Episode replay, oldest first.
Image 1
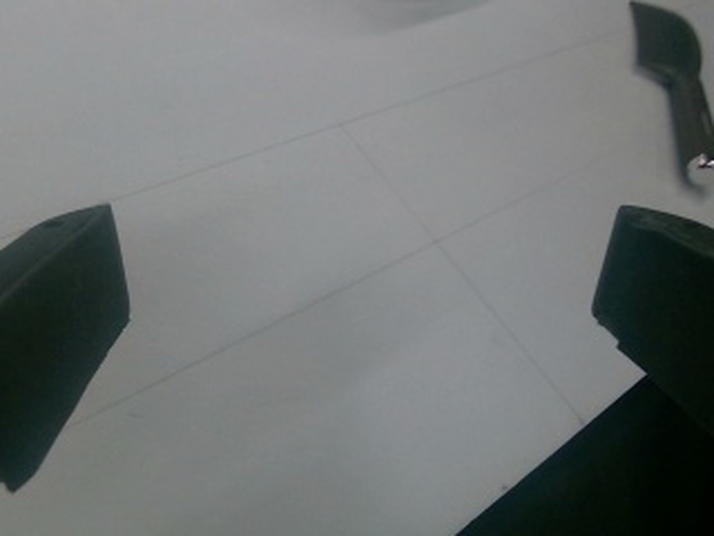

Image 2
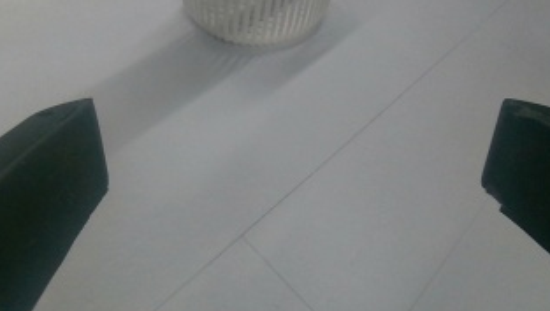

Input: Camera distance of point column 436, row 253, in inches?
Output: approximately 9.0 inches
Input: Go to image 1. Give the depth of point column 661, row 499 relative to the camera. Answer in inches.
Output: approximately 8.1 inches
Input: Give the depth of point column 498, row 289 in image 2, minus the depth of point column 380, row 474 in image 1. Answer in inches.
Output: 1.4 inches
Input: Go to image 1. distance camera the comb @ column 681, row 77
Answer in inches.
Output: approximately 14.2 inches
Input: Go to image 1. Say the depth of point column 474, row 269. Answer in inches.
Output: approximately 9.8 inches
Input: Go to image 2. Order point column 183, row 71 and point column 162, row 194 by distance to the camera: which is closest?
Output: point column 162, row 194
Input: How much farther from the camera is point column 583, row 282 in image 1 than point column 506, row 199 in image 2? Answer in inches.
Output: 6.9 inches
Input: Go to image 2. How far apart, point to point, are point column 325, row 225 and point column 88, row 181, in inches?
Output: approximately 6.6 inches
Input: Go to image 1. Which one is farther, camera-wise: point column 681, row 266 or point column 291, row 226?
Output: point column 291, row 226
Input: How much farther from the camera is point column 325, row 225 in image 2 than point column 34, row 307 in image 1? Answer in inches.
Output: 6.5 inches
